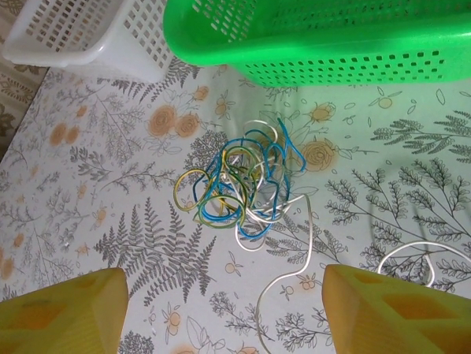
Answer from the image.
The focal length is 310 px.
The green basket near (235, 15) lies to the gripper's right.
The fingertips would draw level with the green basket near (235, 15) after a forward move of 26 centimeters.
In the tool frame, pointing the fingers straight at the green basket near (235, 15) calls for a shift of 2 centimeters to the right and 8 centimeters up.
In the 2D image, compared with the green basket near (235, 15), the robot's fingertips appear lower.
